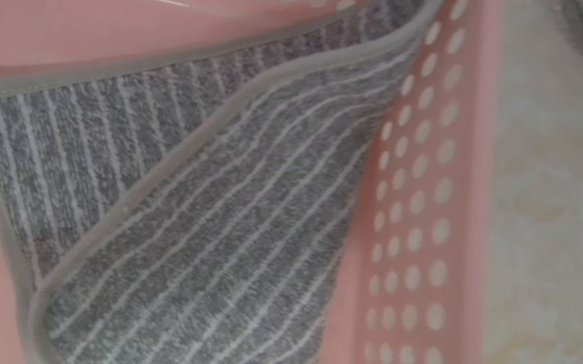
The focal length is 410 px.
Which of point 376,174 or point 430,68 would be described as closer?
point 430,68

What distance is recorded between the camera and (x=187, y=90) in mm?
212

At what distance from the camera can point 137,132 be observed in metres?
0.198

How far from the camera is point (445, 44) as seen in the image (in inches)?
7.97

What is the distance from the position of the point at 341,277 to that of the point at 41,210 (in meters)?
0.154

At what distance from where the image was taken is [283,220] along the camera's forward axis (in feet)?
0.679

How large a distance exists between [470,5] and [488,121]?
4.9 centimetres

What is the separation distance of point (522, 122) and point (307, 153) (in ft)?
0.464

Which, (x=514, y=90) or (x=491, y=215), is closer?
(x=491, y=215)

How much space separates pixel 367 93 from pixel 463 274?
4.00 inches

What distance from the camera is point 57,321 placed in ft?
0.529

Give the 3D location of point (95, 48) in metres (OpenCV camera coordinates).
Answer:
(-0.105, -0.067, 0.209)

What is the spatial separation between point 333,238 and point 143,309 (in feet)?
0.327

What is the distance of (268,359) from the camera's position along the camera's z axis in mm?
192

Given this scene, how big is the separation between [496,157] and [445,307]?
138mm

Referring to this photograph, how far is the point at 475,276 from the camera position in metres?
0.154

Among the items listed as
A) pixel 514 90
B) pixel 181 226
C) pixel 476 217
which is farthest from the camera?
pixel 514 90

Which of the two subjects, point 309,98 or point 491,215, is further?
point 491,215

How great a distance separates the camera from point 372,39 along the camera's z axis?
0.738ft

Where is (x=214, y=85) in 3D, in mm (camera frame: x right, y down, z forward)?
(-42, -46, 216)

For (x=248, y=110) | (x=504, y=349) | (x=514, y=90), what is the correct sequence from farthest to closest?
(x=514, y=90) > (x=504, y=349) > (x=248, y=110)

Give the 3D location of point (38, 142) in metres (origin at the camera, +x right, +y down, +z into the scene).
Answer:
(-0.124, -0.019, 0.182)

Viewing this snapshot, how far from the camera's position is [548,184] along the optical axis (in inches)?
10.97
